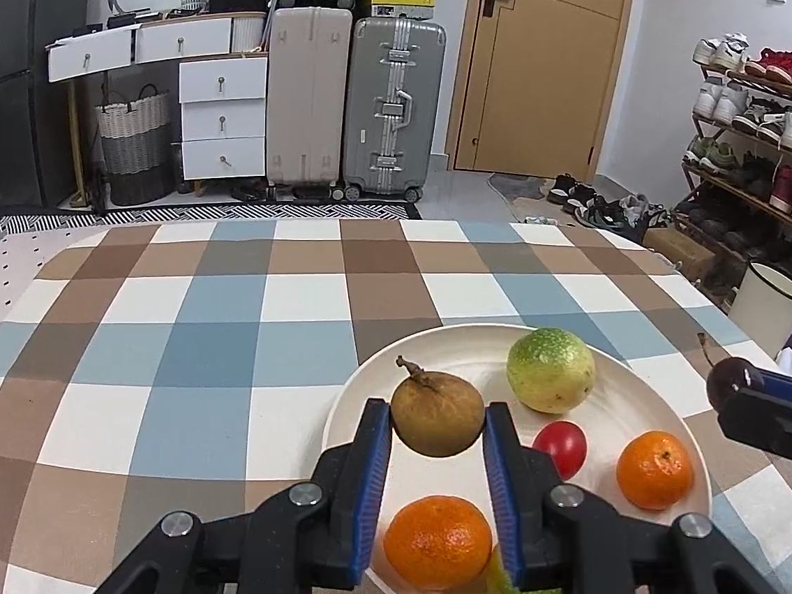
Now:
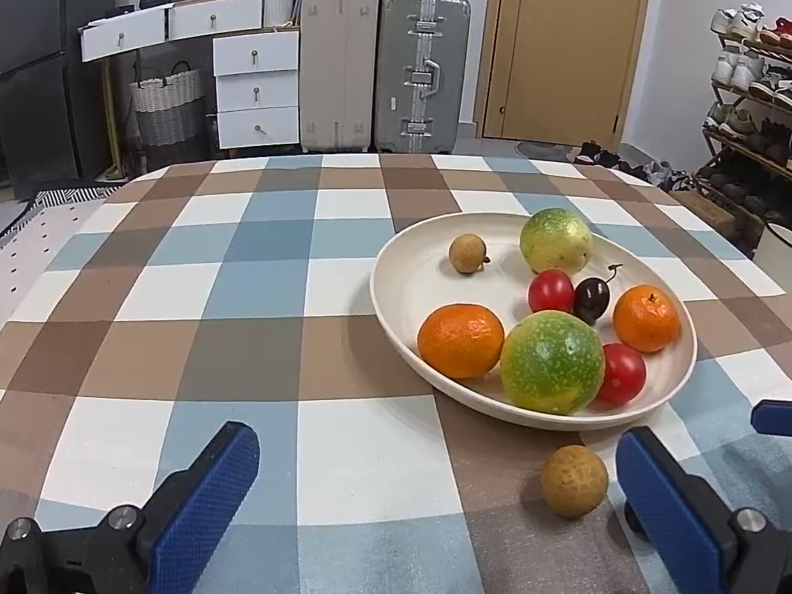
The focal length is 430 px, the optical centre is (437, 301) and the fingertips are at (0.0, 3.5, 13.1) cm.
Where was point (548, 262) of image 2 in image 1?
[541, 402]
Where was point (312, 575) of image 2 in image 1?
out of view
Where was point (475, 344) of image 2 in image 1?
[456, 562]
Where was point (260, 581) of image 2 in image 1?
out of view
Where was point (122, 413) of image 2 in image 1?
out of view
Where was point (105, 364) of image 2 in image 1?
[32, 523]
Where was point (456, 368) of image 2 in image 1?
[433, 582]
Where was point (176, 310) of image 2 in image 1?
[103, 451]
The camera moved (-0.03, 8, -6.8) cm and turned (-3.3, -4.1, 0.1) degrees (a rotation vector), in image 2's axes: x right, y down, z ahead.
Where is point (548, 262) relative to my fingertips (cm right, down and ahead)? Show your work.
Same point in image 1: (541, 402)
Lens distortion: small
Corrected for the turn = (541, 402) rotated by (3.3, 4.1, -0.1) degrees = (573, 378)
Disparity in y = 378 − 262 = 116 px
Pixels from centre = 378 − 301 = 77 px
Depth = (focal length × move down − pixels from centre × move ahead) ÷ disparity = (430 × 8 − 77 × (-6.8)) ÷ 116 = (3440 − (-523.6)) ÷ 116 = 3963.6 ÷ 116 = 34.2 cm
Right of the camera ≈ 9.0 cm
Down from the camera ≈ -3.2 cm
Offset = (right, down, depth) − fingertips = (9.0, -3.2, 34.2) − (0.0, 3.5, 13.1) = (9.0, -6.7, 21.1) cm
Between the fingers? no
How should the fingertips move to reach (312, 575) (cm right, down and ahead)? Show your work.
Same point in image 1: out of view, so can't triangulate
Depth ≈ 16.0 cm
Right of the camera ≈ -5.7 cm
Down from the camera ≈ 12.4 cm
Offset = (right, down, depth) − fingertips = (-5.7, 12.4, 16.0) − (0.0, 3.5, 13.1) = (-5.7, 8.9, 2.9) cm
Between the fingers? no
